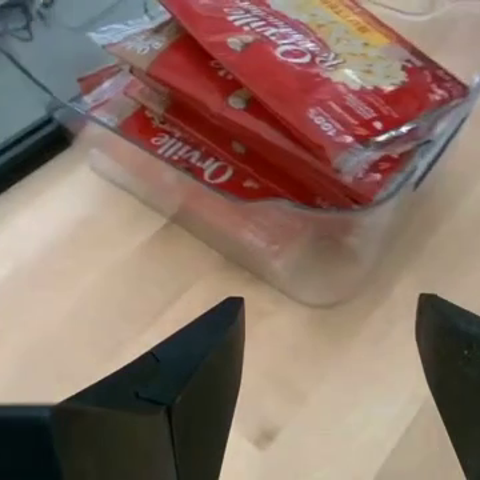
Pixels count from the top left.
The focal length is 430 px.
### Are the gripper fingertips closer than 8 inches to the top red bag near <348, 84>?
Yes.

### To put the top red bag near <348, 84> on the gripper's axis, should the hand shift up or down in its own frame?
Up.

